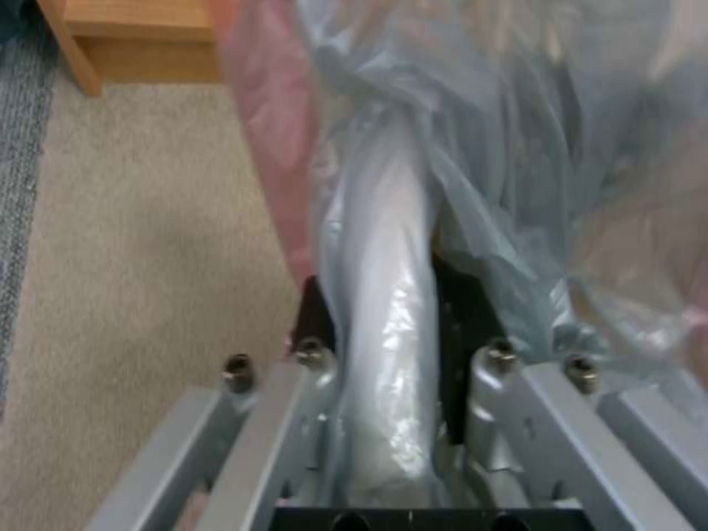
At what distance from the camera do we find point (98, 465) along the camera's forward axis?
261 mm

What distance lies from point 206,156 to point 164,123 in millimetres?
48

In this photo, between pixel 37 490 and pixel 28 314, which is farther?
pixel 28 314

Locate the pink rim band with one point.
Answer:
(268, 141)

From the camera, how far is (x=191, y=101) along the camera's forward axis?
357 millimetres

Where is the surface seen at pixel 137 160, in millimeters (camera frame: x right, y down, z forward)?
(-203, -73, 334)

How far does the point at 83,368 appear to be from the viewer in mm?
281

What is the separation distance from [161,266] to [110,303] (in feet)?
0.146

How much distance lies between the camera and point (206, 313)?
0.307 meters

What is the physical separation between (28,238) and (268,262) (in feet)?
0.657

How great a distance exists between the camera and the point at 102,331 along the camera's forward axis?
0.291 metres

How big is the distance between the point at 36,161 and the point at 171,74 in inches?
5.27

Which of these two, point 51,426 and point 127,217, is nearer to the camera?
point 51,426

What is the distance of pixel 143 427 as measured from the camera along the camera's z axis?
273 mm

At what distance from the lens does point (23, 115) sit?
328 millimetres

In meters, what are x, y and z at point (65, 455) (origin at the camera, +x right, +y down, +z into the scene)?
(-0.212, 0.105, 0.261)

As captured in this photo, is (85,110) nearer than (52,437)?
No

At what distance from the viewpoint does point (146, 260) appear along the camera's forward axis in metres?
0.311
